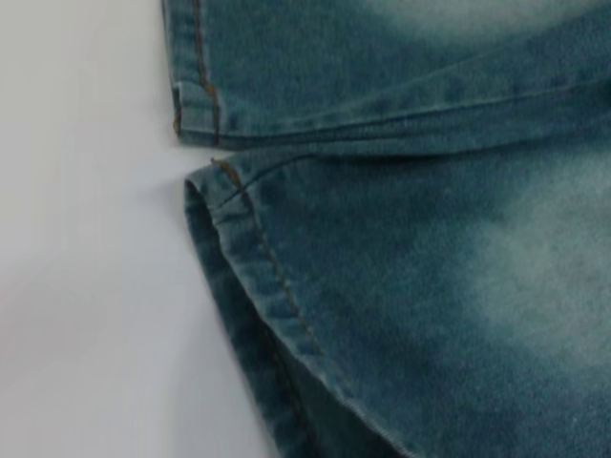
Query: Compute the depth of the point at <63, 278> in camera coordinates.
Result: Depth: 237 millimeters.
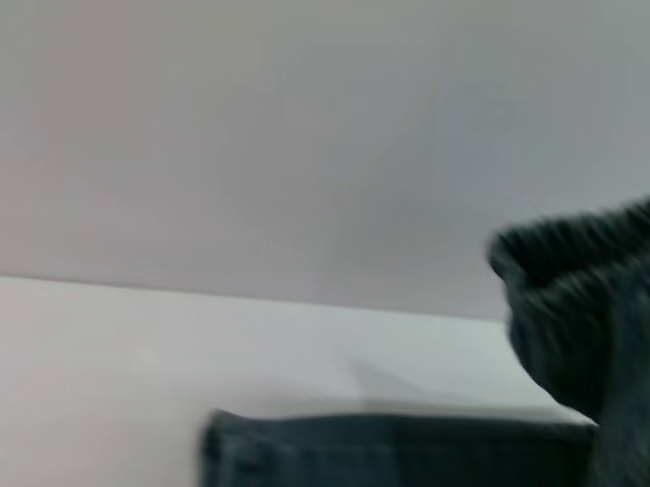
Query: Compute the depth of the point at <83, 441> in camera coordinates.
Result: Depth: 274 millimeters.
